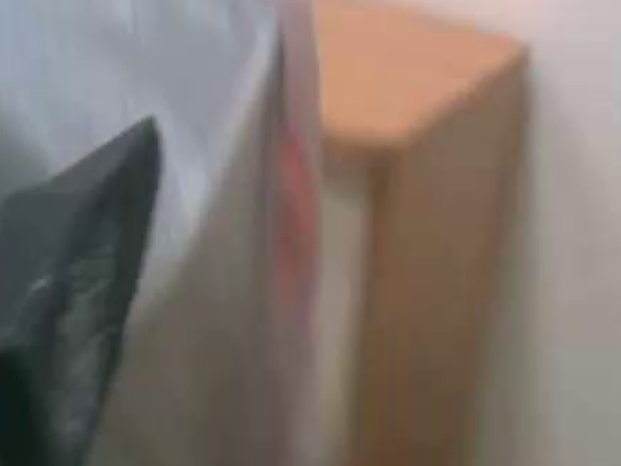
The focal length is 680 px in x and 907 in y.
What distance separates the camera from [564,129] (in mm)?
624

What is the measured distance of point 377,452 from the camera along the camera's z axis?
513mm

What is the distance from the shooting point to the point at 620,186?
2.007 feet

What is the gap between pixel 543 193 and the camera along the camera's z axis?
0.65m

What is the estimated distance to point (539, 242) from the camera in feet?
2.19

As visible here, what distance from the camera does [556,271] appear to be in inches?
26.28
